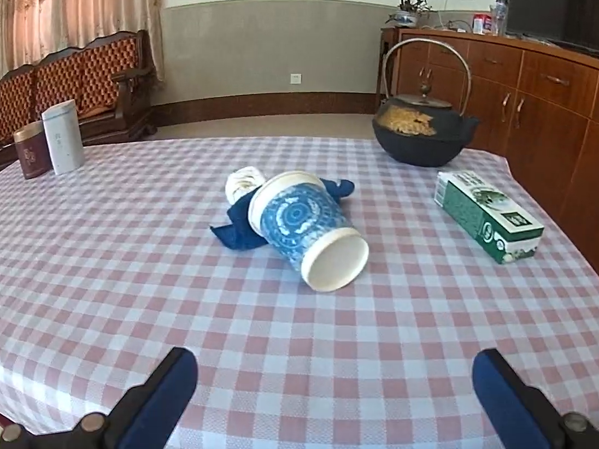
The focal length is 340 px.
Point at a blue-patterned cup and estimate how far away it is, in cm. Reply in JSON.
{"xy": [293, 210], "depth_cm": 24.1}
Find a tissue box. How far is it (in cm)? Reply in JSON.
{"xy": [494, 220], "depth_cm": 28.3}
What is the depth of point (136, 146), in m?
0.544
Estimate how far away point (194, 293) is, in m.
0.244
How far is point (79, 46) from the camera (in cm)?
163.9
